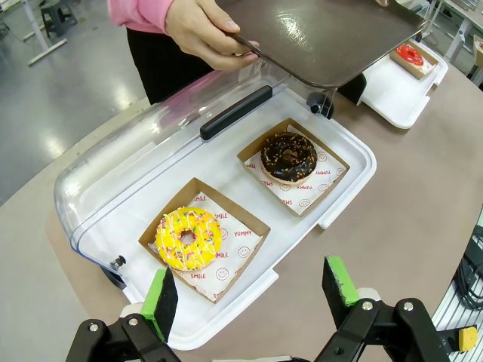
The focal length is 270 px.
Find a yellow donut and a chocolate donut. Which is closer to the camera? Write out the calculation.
Yellow donut: at (179, 256), depth ≈ 35.3 cm
Chocolate donut: at (289, 154), depth ≈ 43.6 cm
Compare the depths: 35.3 < 43.6
Closer: yellow donut
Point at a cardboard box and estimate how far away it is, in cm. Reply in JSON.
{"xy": [195, 186], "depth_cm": 41.3}
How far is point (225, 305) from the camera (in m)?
0.344
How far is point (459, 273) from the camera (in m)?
0.494
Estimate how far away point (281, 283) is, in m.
0.374
